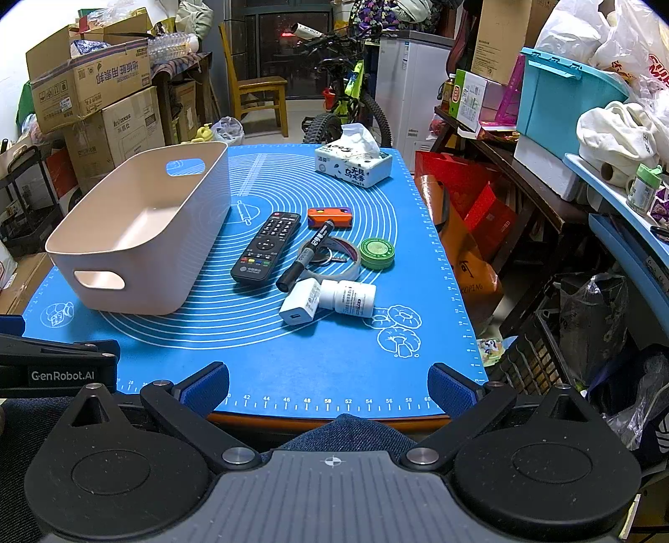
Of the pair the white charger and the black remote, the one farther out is the black remote.
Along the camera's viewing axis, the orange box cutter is 47.4 centimeters out.
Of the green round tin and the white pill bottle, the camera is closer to the white pill bottle.
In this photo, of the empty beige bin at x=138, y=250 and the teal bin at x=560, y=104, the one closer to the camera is the empty beige bin.
